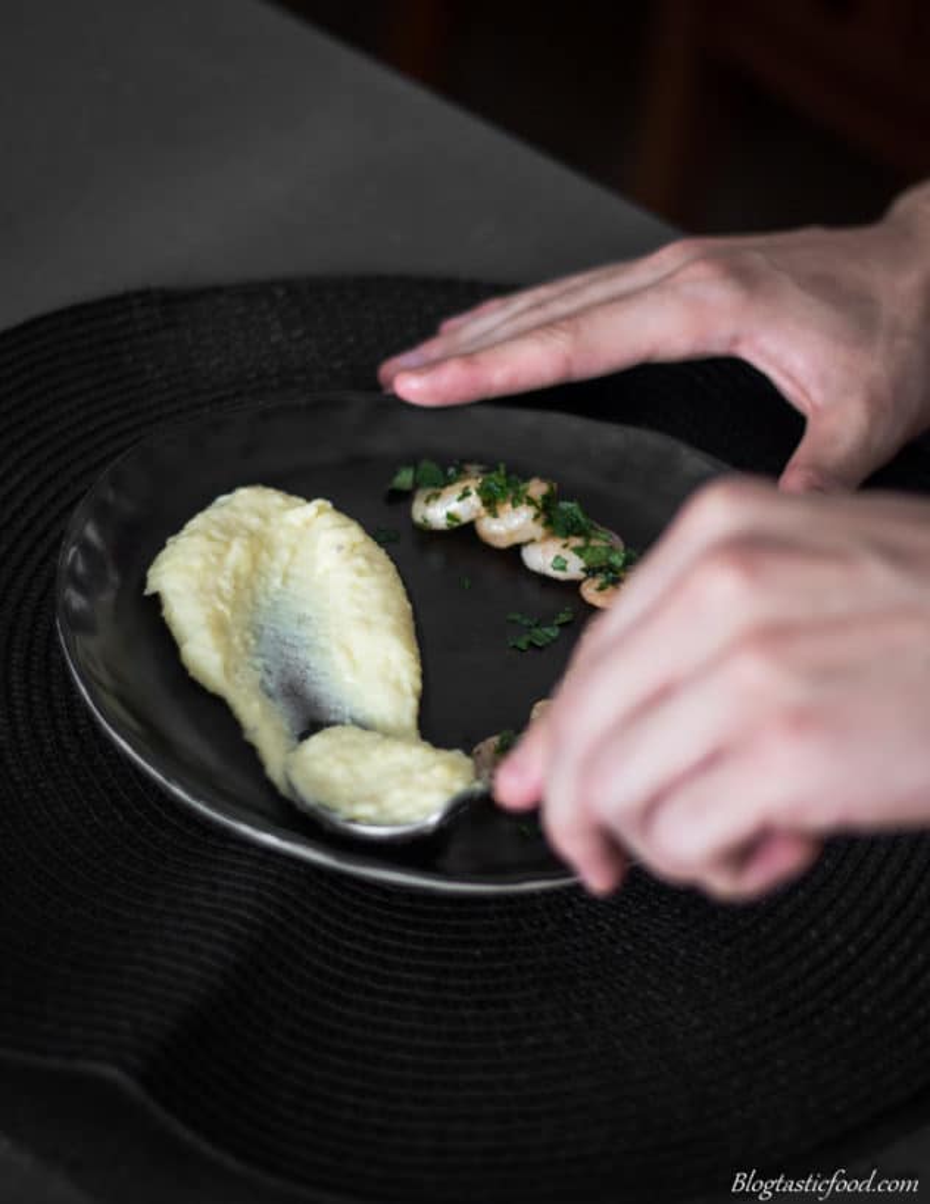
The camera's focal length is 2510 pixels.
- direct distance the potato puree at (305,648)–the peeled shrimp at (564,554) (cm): 10.7
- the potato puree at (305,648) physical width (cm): 7.6
